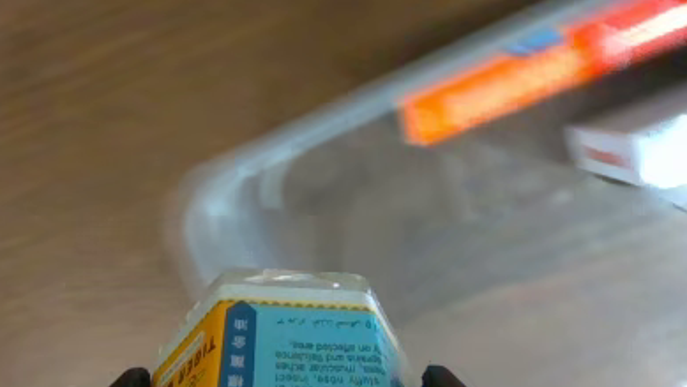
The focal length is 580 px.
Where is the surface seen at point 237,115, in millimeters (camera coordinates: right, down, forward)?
(-50, -36, 266)

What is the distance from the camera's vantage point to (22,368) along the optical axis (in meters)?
0.28

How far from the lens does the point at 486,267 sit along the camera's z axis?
0.952ft

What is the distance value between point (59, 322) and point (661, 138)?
282 millimetres

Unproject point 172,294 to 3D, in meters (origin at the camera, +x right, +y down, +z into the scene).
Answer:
(-0.086, 0.051, 0.281)

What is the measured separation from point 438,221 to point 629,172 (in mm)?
84

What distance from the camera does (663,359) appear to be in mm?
309

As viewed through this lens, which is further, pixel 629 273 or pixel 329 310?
pixel 629 273

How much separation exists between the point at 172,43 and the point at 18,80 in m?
0.07

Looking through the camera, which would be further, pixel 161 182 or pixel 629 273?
pixel 629 273

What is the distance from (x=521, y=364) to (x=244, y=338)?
0.855 ft

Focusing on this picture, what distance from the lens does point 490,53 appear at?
243mm

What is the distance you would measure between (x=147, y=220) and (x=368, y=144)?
11.3cm

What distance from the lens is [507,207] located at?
284mm

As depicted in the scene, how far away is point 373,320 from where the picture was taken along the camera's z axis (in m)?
0.08

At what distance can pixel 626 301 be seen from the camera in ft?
0.98

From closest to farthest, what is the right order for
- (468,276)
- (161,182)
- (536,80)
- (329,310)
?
(329,310) → (536,80) → (161,182) → (468,276)

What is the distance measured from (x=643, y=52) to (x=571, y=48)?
3.3 centimetres

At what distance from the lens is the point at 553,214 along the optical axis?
287mm

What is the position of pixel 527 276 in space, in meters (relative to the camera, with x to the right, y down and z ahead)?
(0.090, 0.041, 0.293)

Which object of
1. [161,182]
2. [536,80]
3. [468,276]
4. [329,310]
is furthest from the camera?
[468,276]

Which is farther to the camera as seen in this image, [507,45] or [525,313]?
[525,313]

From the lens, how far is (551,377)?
1.004 ft
